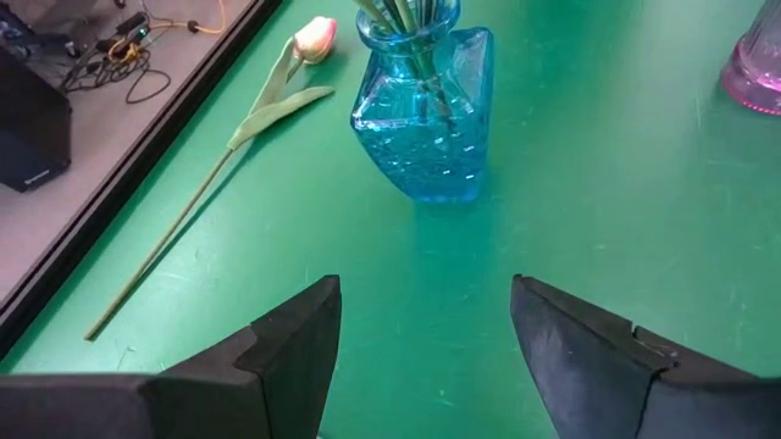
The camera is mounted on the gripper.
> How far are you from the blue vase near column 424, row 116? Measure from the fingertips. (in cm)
Around 10.4 centimeters to the blue vase near column 424, row 116.
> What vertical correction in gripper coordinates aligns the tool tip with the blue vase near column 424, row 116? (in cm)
Shift 3.9 centimeters up.
